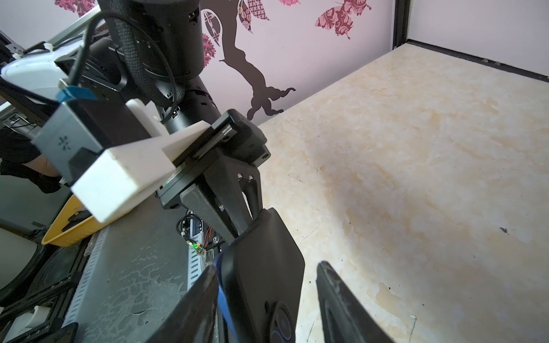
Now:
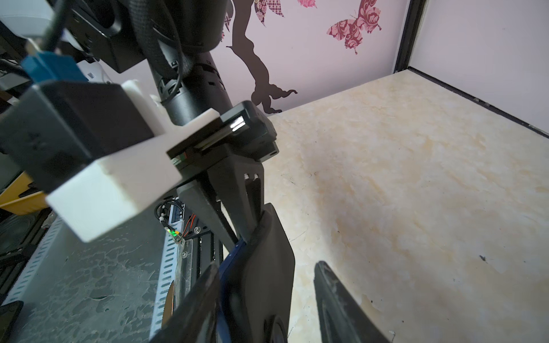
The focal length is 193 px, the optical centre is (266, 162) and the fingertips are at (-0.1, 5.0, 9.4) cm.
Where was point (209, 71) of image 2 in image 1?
[200, 94]
